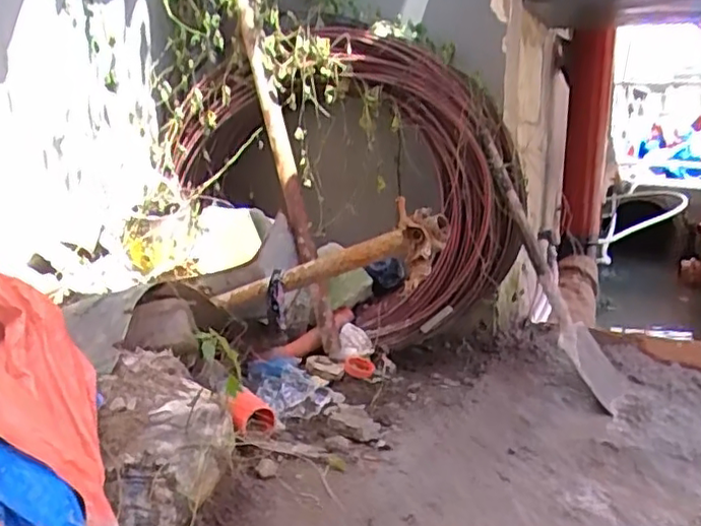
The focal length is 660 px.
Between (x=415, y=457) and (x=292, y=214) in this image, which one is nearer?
(x=415, y=457)

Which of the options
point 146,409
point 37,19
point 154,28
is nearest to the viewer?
point 146,409

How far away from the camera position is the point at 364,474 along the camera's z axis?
1.284 metres

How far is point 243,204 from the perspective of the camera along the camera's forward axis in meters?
1.718

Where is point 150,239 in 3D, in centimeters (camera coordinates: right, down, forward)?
(-46.3, -5.5, 151.9)

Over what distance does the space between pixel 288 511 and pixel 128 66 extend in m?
1.053

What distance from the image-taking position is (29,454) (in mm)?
844

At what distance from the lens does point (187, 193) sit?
163.6 centimetres

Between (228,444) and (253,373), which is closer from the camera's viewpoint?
(228,444)

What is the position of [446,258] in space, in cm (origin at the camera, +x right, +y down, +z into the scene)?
(24.2, -1.2, 165.2)

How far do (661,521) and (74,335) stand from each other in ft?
3.585

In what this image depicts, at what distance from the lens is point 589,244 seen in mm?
2694

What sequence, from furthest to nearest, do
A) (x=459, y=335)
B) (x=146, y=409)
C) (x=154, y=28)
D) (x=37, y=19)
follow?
(x=459, y=335), (x=154, y=28), (x=37, y=19), (x=146, y=409)

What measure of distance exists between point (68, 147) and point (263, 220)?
0.490 m

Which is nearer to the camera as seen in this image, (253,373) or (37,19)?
(37,19)

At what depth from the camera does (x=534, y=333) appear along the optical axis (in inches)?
79.95

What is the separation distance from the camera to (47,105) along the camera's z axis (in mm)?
1400

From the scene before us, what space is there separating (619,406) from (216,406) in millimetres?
987

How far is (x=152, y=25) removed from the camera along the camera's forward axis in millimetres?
1491

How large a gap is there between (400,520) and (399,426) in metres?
0.355

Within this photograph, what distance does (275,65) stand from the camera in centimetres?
146.8

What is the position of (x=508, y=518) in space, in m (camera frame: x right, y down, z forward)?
(0.266, 0.430, 1.102)

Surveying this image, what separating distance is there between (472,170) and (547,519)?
77.7cm
